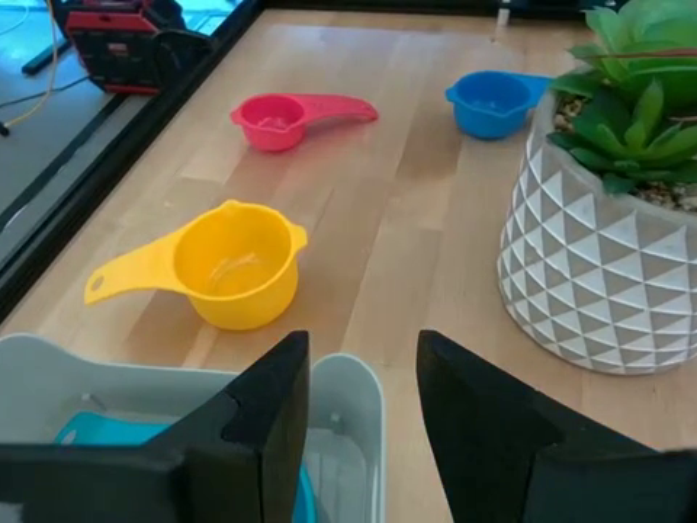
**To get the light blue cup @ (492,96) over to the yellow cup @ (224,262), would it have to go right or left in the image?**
Left.

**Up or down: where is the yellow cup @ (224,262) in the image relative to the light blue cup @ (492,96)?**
Down.

